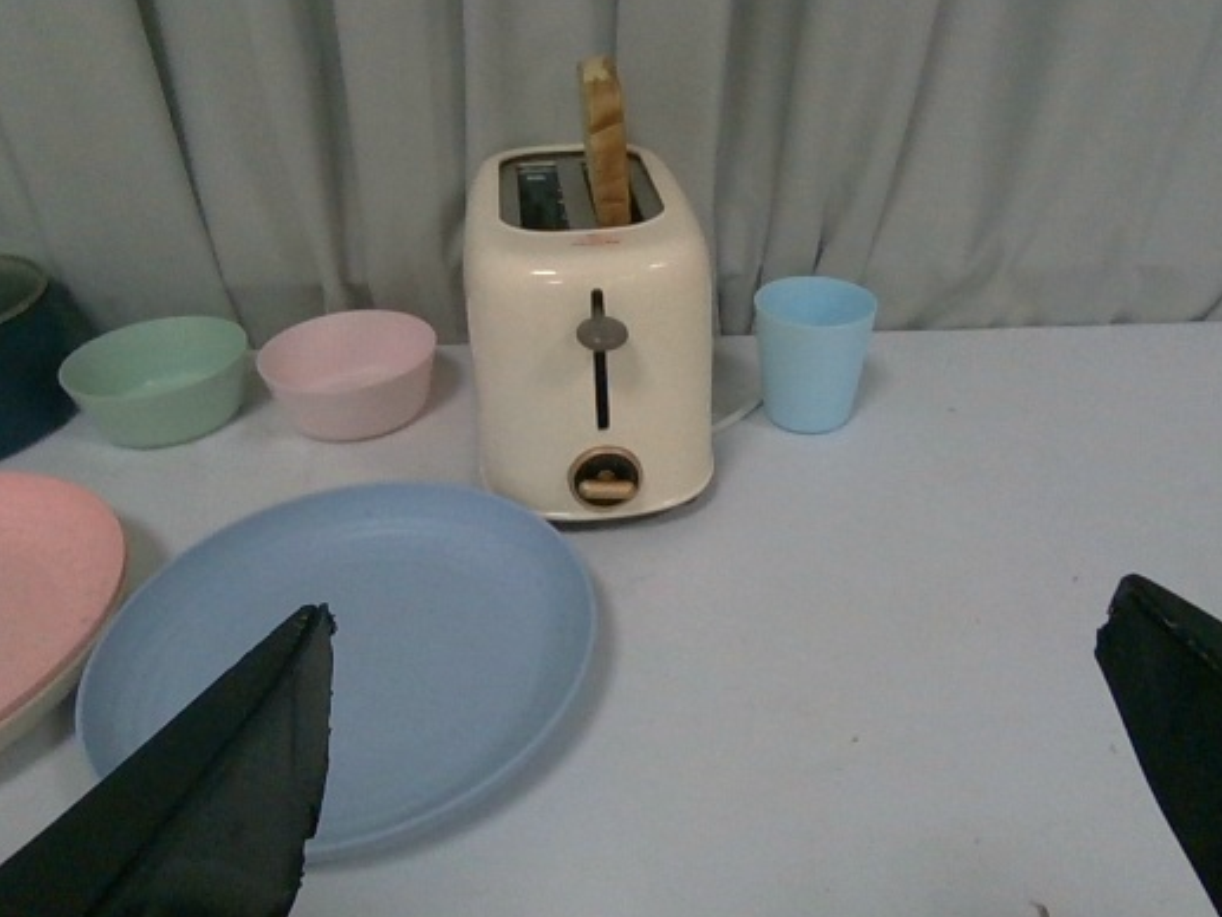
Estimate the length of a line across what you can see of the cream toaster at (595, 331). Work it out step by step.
Real size ≈ 12.6 cm
Edges: (469, 333), (710, 330)
Size in the image = √((710 − 469)² + (333 − 330)²) = 241 px
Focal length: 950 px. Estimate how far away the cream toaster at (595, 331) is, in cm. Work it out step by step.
Distance = focal length × real size / size in the image = 950 × 12.6 / 241 = 49.7 cm
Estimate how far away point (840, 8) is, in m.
0.578
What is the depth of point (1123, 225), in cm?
67.3
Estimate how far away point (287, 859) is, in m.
0.088
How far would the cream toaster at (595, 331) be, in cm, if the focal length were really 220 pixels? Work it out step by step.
Distance = focal length × real size / size in the image = 220 × 12.6 / 241 = 11.5 cm
